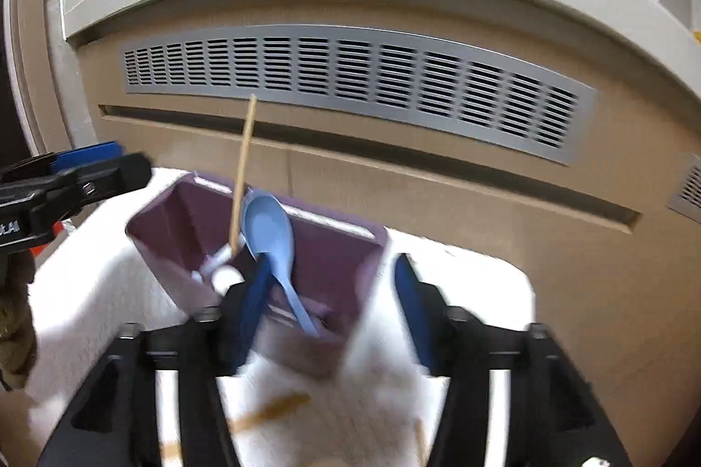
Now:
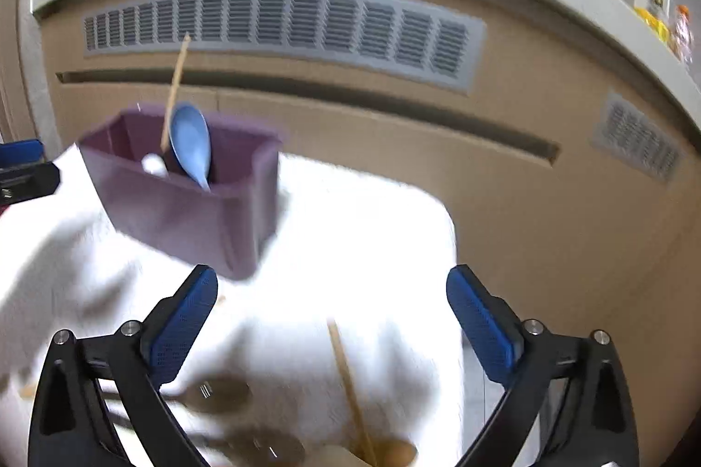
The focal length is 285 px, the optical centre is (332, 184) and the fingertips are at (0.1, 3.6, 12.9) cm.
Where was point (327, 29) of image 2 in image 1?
[423, 85]
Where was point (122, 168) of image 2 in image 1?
[188, 282]
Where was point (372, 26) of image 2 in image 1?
[476, 86]
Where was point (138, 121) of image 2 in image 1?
[198, 196]
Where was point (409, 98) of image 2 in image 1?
[510, 171]
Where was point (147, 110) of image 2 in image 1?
[210, 185]
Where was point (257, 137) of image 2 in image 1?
[355, 243]
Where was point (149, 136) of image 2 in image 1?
[215, 219]
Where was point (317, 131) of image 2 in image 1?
[404, 200]
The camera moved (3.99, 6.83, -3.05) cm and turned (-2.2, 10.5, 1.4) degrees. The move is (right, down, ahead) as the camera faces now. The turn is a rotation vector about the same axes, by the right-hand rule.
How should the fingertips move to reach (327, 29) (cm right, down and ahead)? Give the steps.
In image 1: (423, 85)
Lens distortion: too large to triangulate
Depth by eye ≈ 26.6 cm
Right of the camera ≈ -0.6 cm
Down from the camera ≈ -16.2 cm
From the fingertips = (right, down, depth) - fingertips = (-0.6, -16.2, 26.6) - (0.1, 3.6, 12.9) = (-0.7, -19.8, 13.7) cm
If I closed now, would that point be between the fingertips? no
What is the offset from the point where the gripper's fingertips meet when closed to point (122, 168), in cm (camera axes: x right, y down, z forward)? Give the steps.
In image 1: (188, 282)
Lens distortion: too large to triangulate
Depth by eye ≈ 17.2 cm
Right of the camera ≈ -15.9 cm
Down from the camera ≈ -1.2 cm
From the fingertips = (right, down, depth) - fingertips = (-15.9, -1.2, 17.2) - (0.1, 3.6, 12.9) = (-16.0, -4.8, 4.3) cm
If I closed now, would that point be between the fingertips? no
